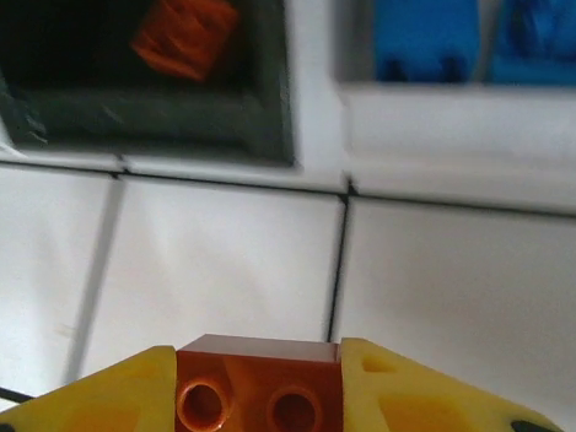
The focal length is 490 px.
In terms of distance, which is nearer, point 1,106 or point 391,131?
point 391,131

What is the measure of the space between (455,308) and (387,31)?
0.095m

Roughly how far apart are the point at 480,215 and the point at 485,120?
0.046 m

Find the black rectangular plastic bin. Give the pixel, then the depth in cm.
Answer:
(149, 120), 16.7 cm

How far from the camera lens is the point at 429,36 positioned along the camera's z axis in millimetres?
154

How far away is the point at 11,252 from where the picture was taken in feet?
0.693

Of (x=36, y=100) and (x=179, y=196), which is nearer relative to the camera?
(x=36, y=100)

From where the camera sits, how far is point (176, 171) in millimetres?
203

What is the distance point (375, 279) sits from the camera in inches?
6.95

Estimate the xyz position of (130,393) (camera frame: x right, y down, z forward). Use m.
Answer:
(-0.023, 0.026, 0.071)

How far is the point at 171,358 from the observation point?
8.2cm

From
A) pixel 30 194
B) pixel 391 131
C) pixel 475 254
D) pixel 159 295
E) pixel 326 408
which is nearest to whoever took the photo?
pixel 326 408

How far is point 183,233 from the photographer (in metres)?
0.196

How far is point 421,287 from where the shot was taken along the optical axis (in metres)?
0.173

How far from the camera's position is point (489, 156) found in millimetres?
143

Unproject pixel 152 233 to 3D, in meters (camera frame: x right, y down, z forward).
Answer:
(-0.056, 0.007, 0.199)

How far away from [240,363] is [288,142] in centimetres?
8.9

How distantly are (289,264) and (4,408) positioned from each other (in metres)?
0.134
